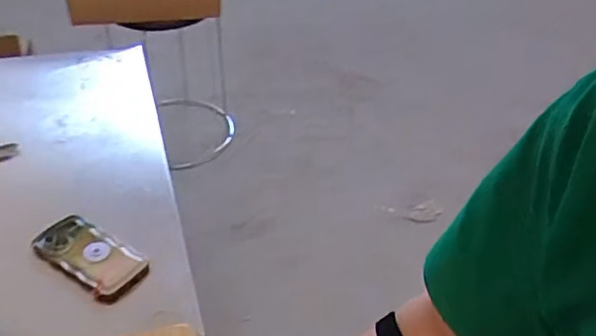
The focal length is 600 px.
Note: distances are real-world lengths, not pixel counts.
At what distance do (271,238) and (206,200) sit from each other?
31.3 cm

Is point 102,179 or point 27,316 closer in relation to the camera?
point 27,316

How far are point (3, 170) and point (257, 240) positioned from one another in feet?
2.412

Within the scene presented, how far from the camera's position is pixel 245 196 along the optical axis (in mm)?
1908

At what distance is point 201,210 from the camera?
183.0 centimetres

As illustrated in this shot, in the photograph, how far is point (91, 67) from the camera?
128.5 centimetres

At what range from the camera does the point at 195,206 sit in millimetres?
1820

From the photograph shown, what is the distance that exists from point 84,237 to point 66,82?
1.607 feet

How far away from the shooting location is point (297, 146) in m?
2.073

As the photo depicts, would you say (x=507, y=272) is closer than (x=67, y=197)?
Yes

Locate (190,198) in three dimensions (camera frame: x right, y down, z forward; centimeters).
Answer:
(-32.3, 9.1, 181.2)

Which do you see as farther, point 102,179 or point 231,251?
point 231,251

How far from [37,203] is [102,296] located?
38.2cm

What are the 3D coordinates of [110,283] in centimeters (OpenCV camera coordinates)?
(-25.4, 15.5, 81.0)

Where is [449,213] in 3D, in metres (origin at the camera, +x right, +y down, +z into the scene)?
(0.418, 0.127, 1.657)

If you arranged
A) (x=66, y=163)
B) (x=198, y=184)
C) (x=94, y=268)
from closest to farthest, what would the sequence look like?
(x=94, y=268) → (x=66, y=163) → (x=198, y=184)

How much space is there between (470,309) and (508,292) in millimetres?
30

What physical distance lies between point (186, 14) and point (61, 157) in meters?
0.724

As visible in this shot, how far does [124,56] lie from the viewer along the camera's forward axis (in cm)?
134.3

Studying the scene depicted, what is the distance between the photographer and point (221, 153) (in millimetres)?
1892

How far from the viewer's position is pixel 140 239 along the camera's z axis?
99.9 cm

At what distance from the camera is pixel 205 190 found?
1.848 metres

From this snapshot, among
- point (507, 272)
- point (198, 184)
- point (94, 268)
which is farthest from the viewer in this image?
point (198, 184)
